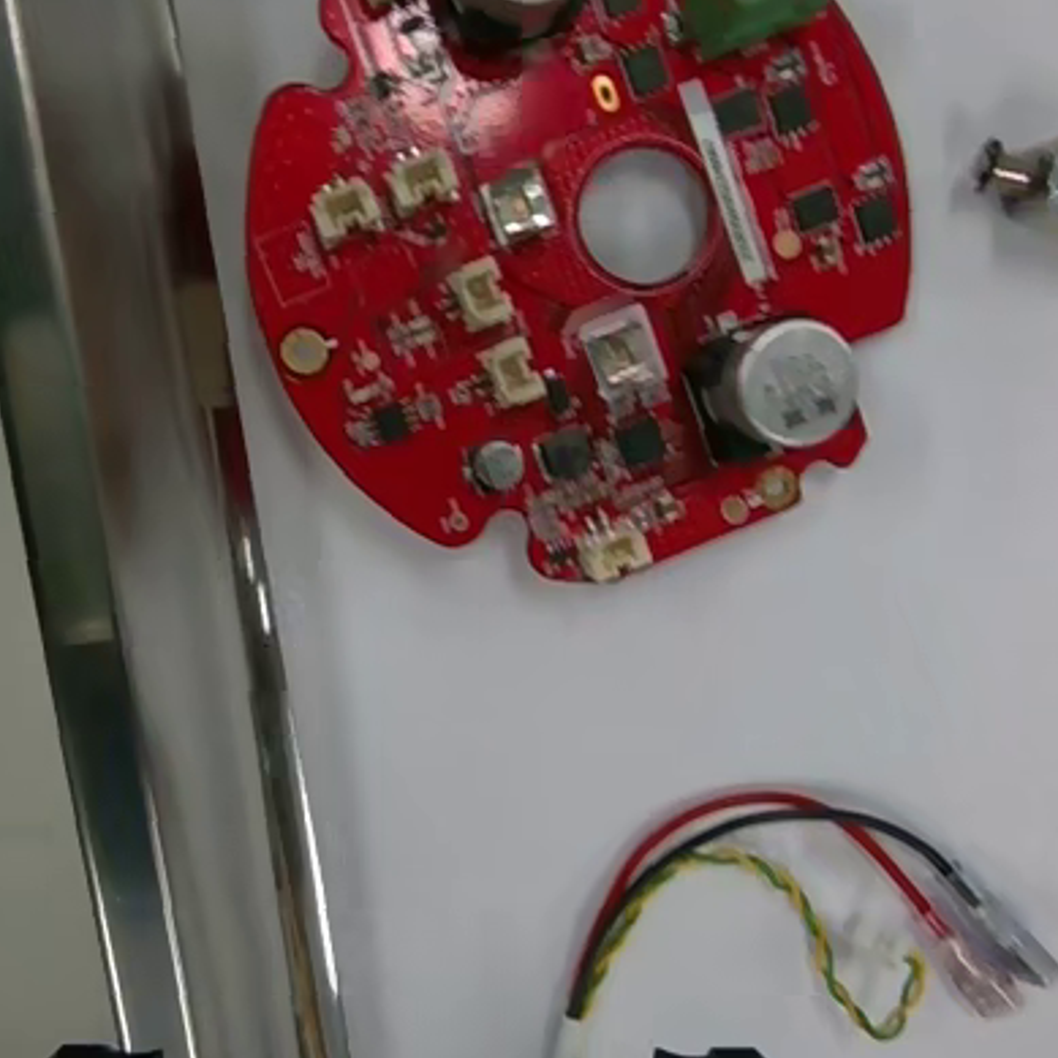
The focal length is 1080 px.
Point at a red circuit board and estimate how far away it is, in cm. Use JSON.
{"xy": [387, 316], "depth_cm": 14.4}
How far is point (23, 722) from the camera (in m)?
0.18
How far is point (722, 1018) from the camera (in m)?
0.18
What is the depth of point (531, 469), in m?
0.15
